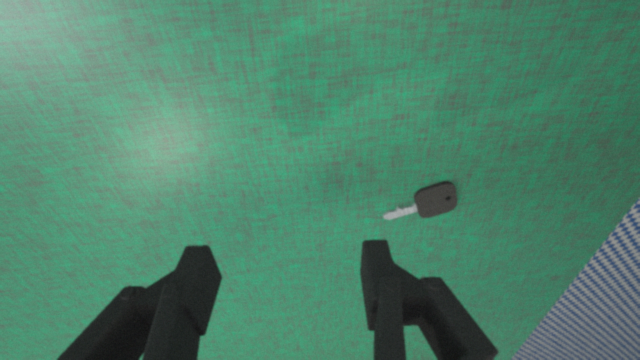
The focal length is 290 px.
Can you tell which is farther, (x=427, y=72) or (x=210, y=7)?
(x=427, y=72)

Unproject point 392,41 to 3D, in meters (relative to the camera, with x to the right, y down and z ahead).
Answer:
(0.034, -0.065, 0.135)

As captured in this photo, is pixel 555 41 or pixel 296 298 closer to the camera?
pixel 555 41

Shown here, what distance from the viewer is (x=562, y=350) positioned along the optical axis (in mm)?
2008

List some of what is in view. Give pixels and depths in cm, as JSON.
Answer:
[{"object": "key", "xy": [429, 201], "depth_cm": 19.4}]

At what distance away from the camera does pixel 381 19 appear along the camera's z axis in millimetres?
129

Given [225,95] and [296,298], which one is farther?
[296,298]

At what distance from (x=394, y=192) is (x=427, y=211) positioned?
30 mm

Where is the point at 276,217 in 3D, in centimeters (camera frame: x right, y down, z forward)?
(-3.0, 2.6, 20.0)

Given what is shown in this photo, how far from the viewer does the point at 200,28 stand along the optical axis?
12.8 centimetres

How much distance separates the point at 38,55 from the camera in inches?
5.16

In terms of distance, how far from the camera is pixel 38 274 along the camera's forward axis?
0.22 metres

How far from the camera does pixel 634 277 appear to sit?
1.48 metres

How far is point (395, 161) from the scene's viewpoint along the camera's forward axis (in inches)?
6.96

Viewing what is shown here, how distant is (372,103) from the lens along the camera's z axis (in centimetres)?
15.3

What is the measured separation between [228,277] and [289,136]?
0.14 meters

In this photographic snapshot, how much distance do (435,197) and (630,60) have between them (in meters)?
0.12

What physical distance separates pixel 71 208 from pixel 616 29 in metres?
0.32
